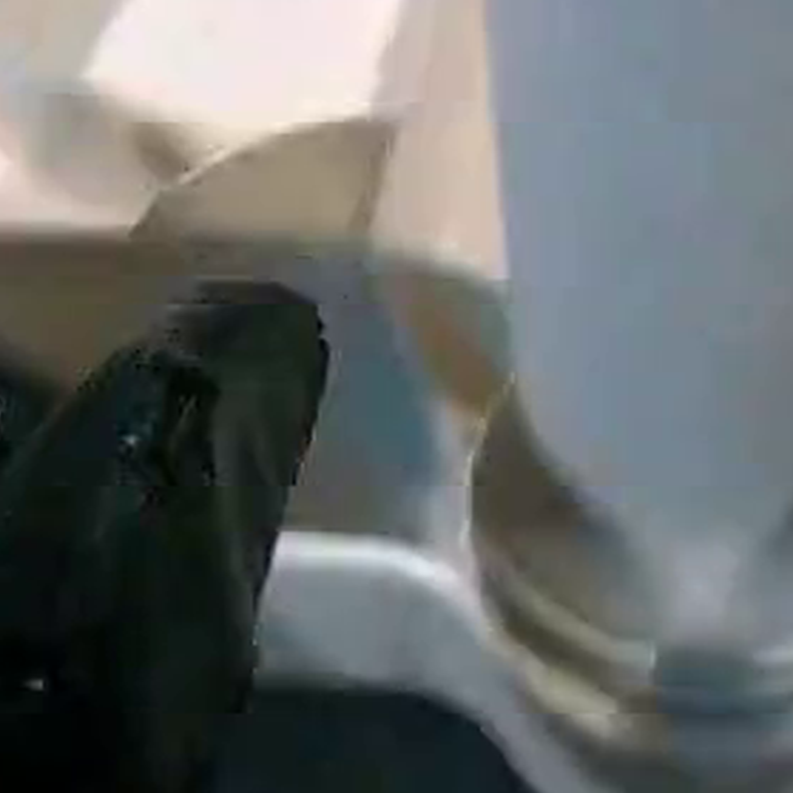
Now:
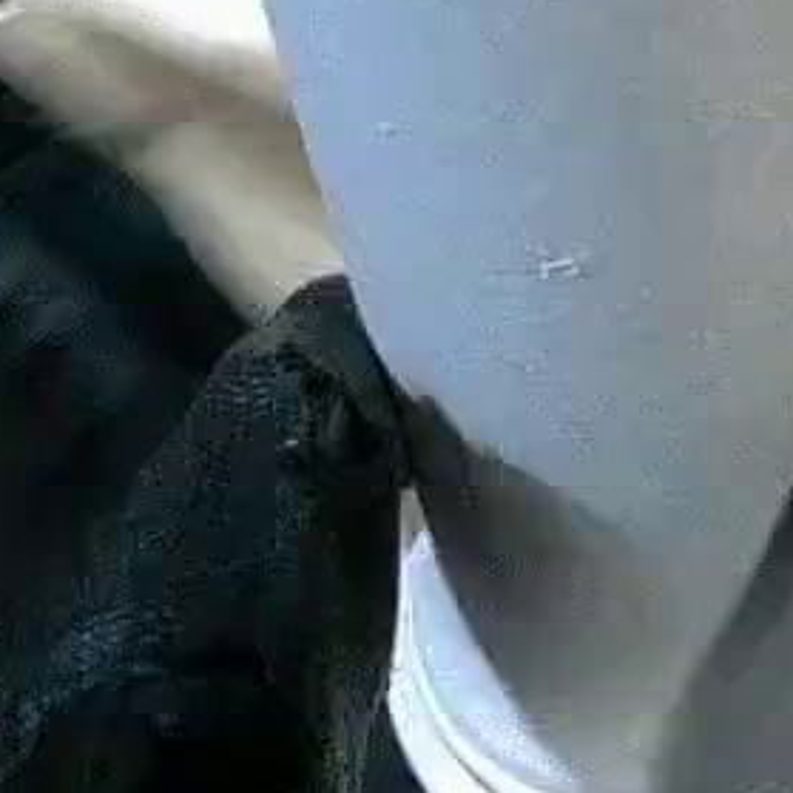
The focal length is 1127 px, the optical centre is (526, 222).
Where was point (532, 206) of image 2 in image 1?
moved
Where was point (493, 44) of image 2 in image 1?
moved
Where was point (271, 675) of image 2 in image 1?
on the gripper
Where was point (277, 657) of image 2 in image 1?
on the gripper
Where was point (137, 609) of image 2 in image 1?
on the gripper
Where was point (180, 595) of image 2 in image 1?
on the gripper
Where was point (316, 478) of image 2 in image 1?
on the gripper
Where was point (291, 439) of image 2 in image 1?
on the gripper
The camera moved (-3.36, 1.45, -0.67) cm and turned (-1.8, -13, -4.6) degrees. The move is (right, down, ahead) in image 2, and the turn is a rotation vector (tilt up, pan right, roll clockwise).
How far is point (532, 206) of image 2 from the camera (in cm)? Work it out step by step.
In image 1: it moved, so can't triangulate
Estimated depth ≈ 7.0 cm
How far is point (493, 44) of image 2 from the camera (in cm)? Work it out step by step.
In image 1: it moved, so can't triangulate
Estimated depth ≈ 6.4 cm
